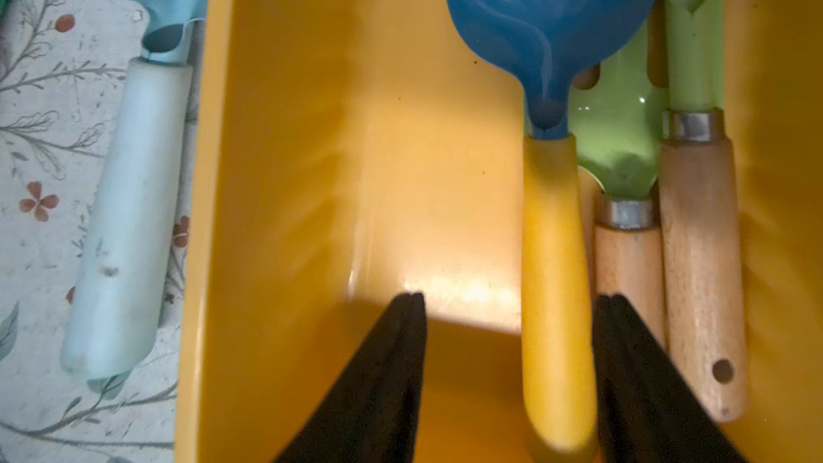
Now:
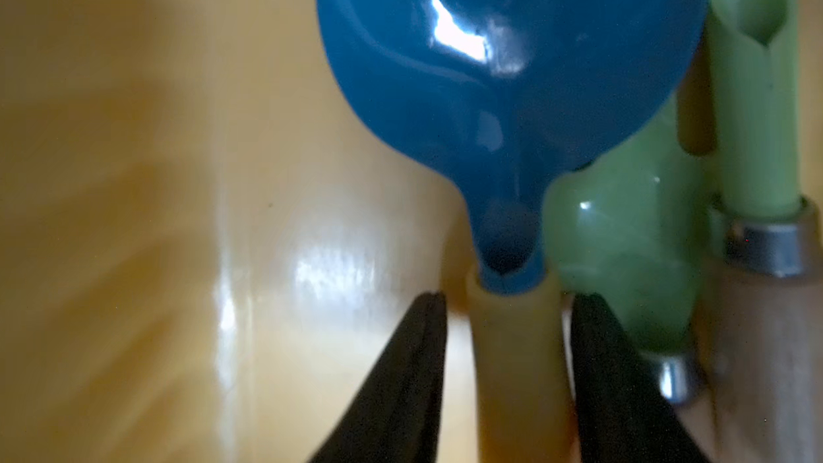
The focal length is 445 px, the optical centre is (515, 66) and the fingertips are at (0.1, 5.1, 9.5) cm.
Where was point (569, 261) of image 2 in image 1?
[584, 144]
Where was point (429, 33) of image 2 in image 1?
out of view
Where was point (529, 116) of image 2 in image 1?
[561, 43]
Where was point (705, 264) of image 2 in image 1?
[659, 143]
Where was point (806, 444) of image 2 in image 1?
[709, 242]
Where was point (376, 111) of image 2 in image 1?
[474, 37]
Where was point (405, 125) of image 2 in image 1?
[490, 46]
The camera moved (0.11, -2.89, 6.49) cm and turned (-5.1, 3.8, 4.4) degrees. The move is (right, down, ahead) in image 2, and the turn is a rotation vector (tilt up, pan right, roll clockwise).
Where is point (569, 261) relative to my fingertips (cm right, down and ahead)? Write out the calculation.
Match in image 1: (584, 144)
Lens distortion: small
Corrected for the turn = (584, 144) rotated by (5.1, -3.8, -4.4) degrees = (558, 99)
Shift in y = 99 - 261 = -162 px
Pixels from centre = 99 - 66 = 33 px
Depth = (focal length · move down - pixels from centre · move ahead) / shift = (445 · (-2.89) - 33 · 6.49) / (-162) = (-1286.05 - 214.17) / (-162) = -1500.22 / (-162) = 9.3 cm
Right of the camera ≈ 1.1 cm
Down from the camera ≈ 3.8 cm
Offset = (right, down, depth) - fingertips = (1.1, 3.8, 9.3) - (0.1, 5.1, 9.5) = (1.0, -1.3, -0.2) cm
Would closing now pinch that exact spot? maybe
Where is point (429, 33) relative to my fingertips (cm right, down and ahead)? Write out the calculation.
Match in image 1: out of view, so can't triangulate
Depth ≈ 8.1 cm
Right of the camera = (x - centre x) · depth / focal length = (429 - 515) · 8.1 / 445 = -1.6 cm
Down from the camera = (y - centre y) · depth / focal length = (33 - 66) · 8.1 / 445 = -0.6 cm
Offset = (right, down, depth) - fingertips = (-1.6, -0.6, 8.1) - (0.1, 5.1, 9.5) = (-1.7, -5.7, -1.4) cm
Would closing now pinch that exact spot? no
